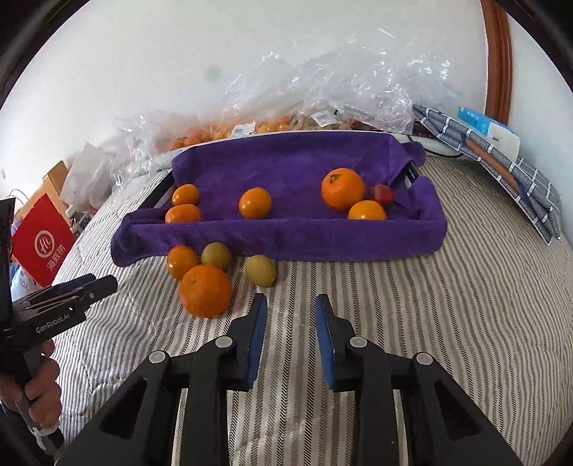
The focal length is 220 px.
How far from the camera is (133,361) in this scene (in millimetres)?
130

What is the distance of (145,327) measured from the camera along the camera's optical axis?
0.156 m

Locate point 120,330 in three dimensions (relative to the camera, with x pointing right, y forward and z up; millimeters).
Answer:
(-162, 151, -82)

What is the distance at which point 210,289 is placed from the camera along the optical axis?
14.6 cm

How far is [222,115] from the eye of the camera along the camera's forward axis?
40.8 cm

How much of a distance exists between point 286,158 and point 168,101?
0.392 meters

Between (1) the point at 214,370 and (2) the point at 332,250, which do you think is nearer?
(1) the point at 214,370

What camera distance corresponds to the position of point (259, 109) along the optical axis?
390 millimetres

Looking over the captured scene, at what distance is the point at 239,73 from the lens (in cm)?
35.9

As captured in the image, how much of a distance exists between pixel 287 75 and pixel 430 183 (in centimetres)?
36.1

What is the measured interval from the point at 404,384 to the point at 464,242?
18.3 cm

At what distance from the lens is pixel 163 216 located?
0.240 m

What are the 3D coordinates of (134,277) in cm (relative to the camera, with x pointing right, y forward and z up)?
(-17.3, 19.8, -3.7)

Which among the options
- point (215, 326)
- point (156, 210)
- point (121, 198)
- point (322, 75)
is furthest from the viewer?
point (322, 75)

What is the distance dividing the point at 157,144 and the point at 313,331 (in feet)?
1.391

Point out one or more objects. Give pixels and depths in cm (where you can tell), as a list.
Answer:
- purple towel (286,237): 17.1 cm
- small red fruit (384,193): 19.3 cm
- box (503,141)

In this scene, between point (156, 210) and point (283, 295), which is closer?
point (283, 295)

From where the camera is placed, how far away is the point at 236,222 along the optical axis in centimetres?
17.5
